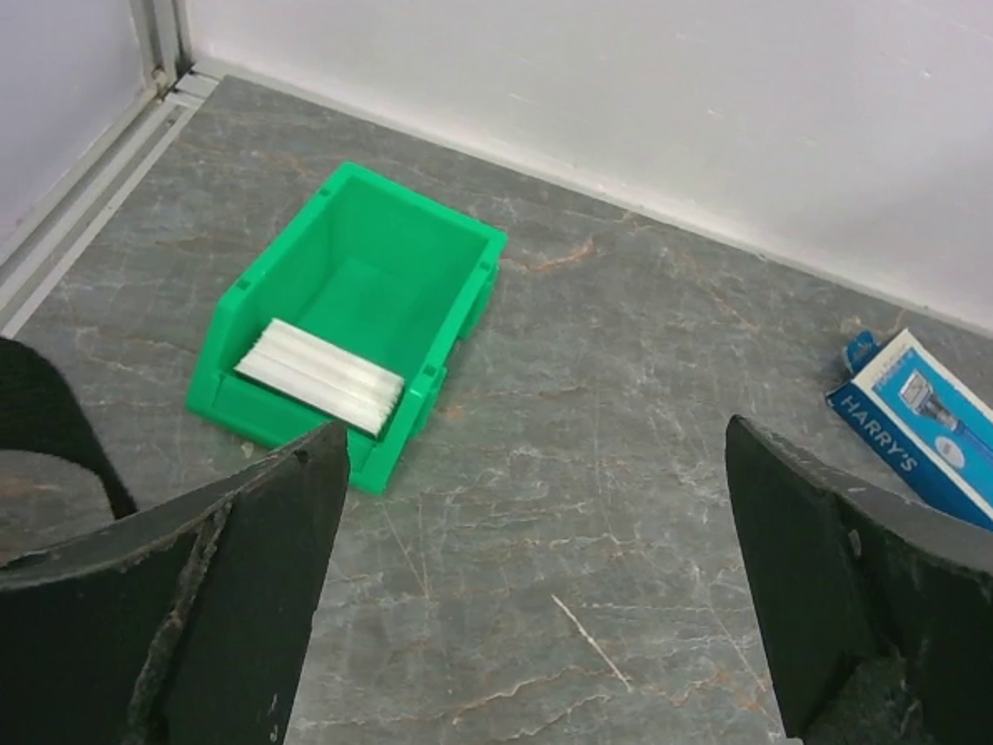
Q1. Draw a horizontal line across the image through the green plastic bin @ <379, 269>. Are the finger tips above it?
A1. No.

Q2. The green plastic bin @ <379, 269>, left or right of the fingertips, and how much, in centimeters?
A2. Just about 11.9 cm to the left.

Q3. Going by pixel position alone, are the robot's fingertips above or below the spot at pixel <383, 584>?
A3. In the shot, the robot's fingertips are above the spot at pixel <383, 584>.

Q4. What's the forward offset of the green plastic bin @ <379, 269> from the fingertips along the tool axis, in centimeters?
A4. About 28.2 cm.

